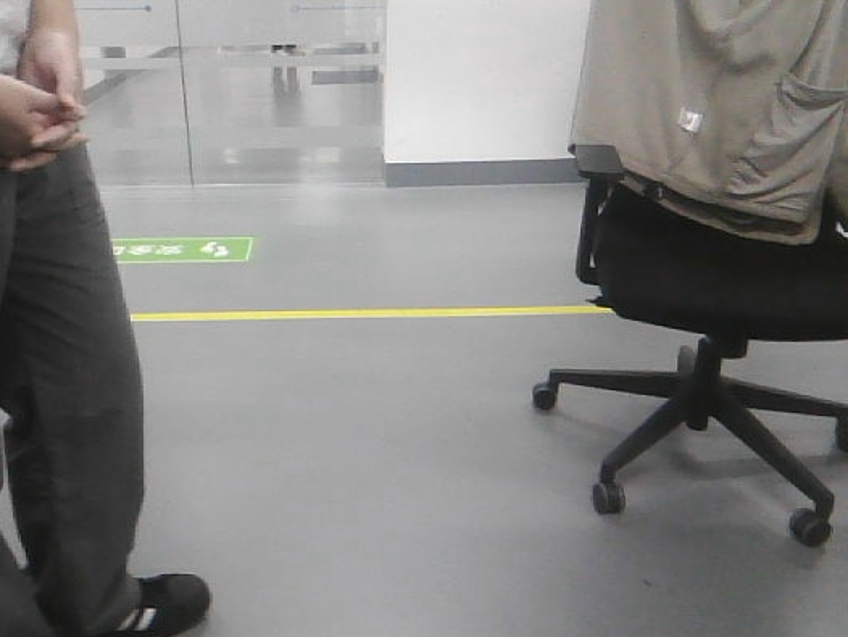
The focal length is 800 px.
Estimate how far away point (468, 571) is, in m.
1.397
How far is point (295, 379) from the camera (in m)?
2.023
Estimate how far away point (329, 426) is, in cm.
185.6
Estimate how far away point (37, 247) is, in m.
0.906
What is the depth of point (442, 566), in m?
1.399
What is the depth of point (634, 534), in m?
1.466
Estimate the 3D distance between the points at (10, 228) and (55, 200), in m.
0.069
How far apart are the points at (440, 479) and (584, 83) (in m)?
0.871
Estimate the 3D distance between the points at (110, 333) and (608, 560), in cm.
95.7
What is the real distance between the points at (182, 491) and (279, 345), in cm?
72.2
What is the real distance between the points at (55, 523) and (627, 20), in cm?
143.0
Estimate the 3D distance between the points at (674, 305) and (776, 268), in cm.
21.8
